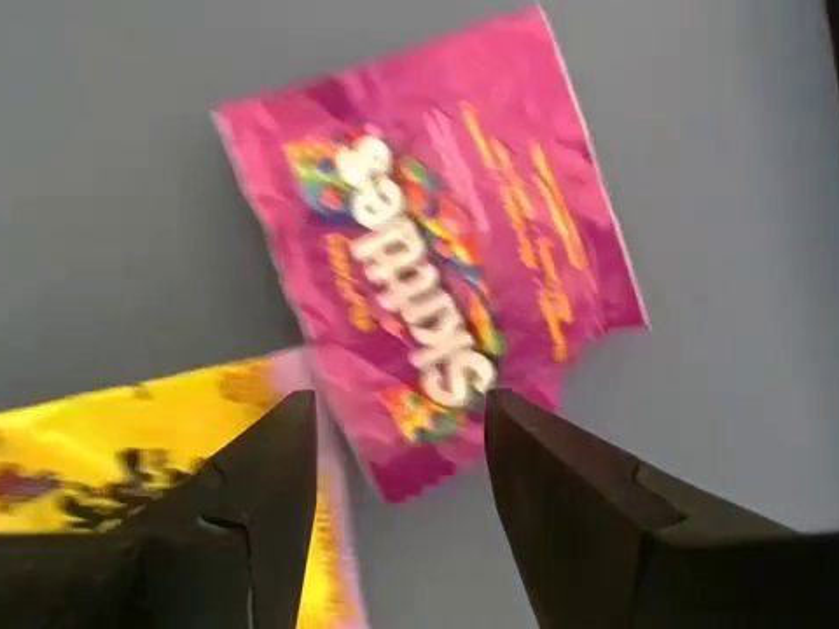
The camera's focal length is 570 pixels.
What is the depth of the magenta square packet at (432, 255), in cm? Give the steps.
True size ≈ 7.2 cm
Edges: (294, 310), (603, 189)
Apparent size = √((603 - 294)² + (310 - 189)²) = 332 px
Depth = focal length × true size / apparent size = 570 × 7.2 / 332 = 12.4 cm
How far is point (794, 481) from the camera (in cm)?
13.8
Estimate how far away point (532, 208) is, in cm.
11.9
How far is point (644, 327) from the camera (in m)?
0.124
